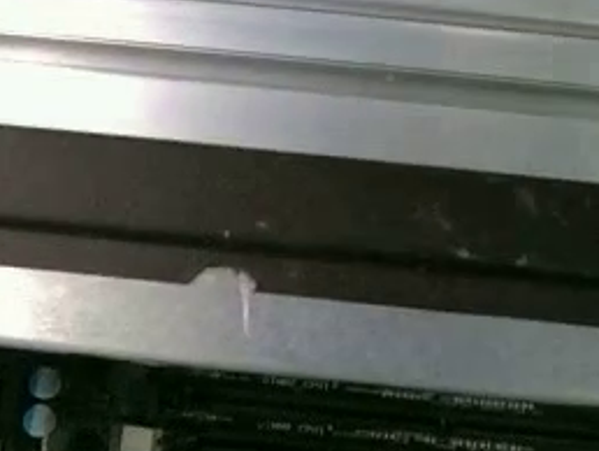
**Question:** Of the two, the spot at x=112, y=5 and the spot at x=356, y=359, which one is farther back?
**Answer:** The spot at x=112, y=5

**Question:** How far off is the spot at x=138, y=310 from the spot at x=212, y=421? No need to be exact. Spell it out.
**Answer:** Fifteen centimetres

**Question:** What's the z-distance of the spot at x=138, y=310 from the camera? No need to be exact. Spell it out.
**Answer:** Eight centimetres

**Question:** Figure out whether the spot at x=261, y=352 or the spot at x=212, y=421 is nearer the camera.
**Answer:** The spot at x=261, y=352

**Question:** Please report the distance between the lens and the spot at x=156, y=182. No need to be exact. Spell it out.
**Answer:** Eight centimetres

